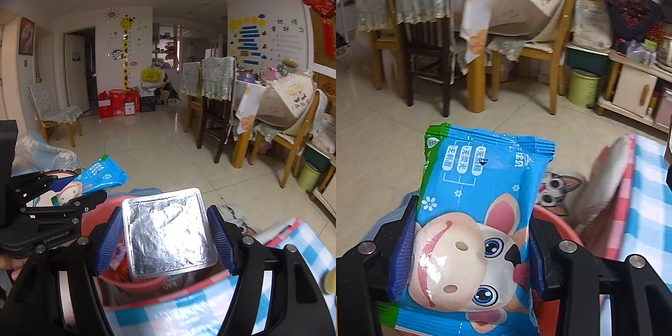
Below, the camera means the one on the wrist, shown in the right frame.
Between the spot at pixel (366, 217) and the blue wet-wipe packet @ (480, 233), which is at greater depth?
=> The spot at pixel (366, 217).
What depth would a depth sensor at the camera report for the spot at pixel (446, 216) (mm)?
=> 102mm.
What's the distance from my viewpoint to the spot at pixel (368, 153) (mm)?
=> 1092mm.
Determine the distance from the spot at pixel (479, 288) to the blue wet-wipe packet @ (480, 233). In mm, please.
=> 23mm.
